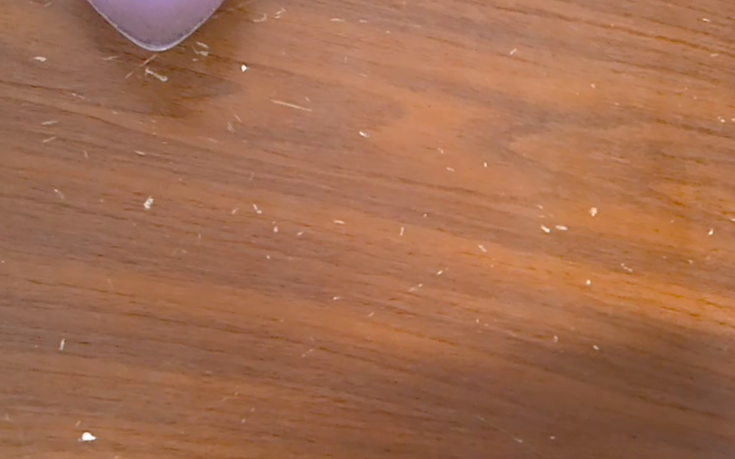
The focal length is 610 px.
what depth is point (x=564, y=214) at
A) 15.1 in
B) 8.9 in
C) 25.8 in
B)
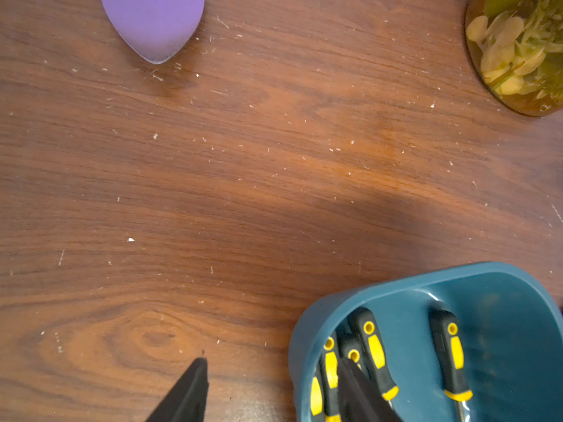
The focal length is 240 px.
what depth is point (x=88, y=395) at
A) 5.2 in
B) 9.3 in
A)
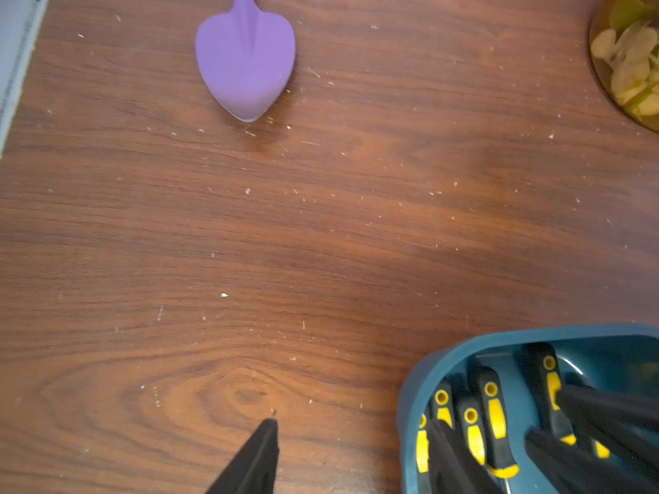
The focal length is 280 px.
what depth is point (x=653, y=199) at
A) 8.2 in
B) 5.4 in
A)
